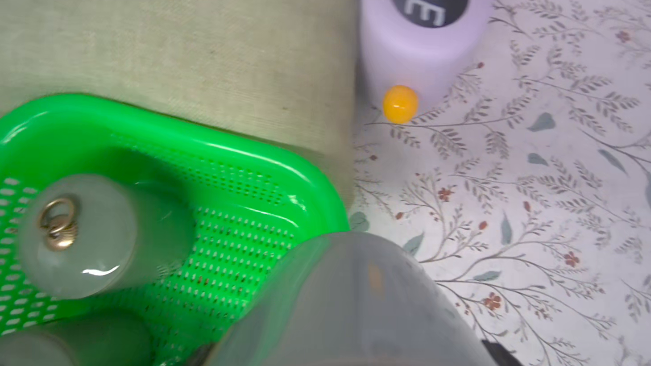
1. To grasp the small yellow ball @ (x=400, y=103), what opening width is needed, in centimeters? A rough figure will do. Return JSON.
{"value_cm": 3}
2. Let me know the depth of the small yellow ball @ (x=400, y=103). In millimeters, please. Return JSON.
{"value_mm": 252}
